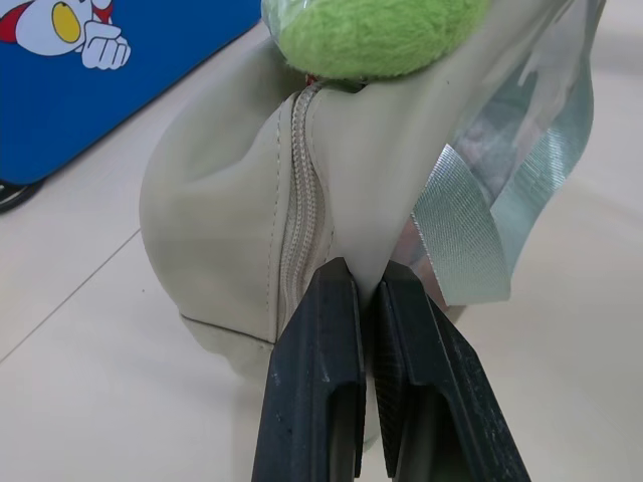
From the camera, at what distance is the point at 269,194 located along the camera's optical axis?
0.340 ft

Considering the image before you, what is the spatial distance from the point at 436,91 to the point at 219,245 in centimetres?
7.2

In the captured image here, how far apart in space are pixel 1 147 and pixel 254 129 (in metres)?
0.28

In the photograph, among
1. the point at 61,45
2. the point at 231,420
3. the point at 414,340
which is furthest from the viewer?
the point at 61,45

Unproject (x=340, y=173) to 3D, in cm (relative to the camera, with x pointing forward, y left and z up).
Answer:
(9.1, -0.4, 1.6)

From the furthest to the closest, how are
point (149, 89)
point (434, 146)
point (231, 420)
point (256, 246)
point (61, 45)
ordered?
point (149, 89) → point (61, 45) → point (231, 420) → point (256, 246) → point (434, 146)

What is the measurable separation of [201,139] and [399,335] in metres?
0.08

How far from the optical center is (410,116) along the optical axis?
0.09 meters

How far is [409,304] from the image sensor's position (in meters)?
0.07

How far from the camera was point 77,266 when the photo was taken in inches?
11.06

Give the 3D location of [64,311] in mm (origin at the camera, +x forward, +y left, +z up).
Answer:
(258, 169, -46)

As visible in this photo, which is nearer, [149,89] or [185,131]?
[185,131]

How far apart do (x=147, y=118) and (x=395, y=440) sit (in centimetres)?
39.2

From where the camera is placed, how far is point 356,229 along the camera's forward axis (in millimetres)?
88

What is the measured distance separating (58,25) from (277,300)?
12.30 inches

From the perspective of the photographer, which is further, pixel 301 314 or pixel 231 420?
pixel 231 420

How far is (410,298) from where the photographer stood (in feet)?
0.25

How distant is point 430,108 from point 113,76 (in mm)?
348

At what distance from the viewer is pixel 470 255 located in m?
0.12

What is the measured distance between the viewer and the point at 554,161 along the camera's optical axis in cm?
18.7

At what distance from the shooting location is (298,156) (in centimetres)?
9.8

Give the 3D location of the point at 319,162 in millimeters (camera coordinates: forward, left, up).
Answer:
(95, 0, 19)

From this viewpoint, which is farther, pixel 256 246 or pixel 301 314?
pixel 256 246
